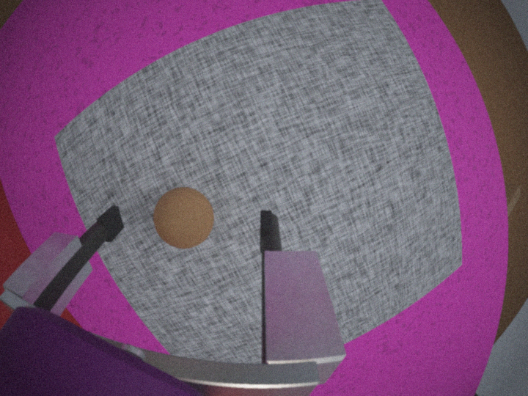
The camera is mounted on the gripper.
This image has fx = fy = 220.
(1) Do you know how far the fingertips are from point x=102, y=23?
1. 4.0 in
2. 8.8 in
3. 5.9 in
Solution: 2
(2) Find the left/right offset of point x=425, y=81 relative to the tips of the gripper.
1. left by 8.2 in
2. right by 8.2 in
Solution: 2
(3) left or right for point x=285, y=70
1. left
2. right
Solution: 2
